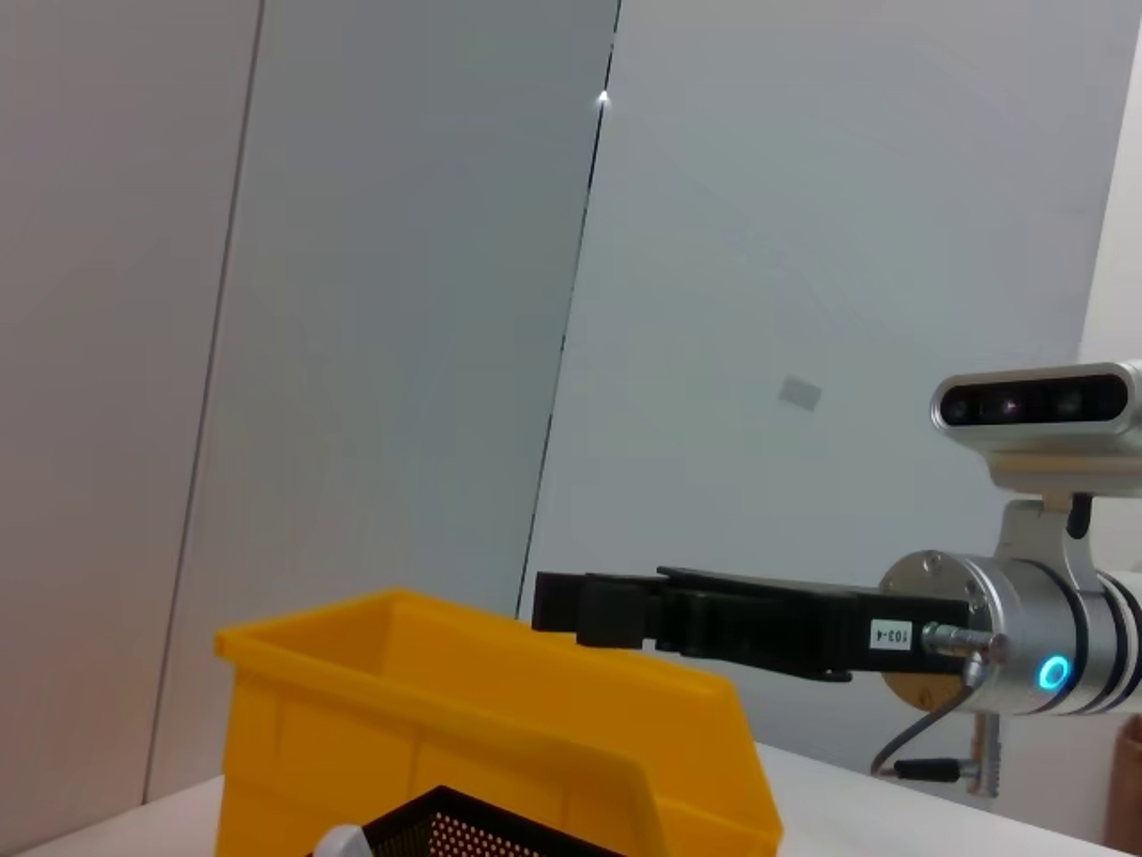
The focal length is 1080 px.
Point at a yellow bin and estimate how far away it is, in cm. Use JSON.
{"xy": [379, 700], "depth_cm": 41.2}
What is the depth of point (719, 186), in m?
0.890
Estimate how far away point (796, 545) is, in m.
0.885
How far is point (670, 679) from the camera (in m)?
0.504
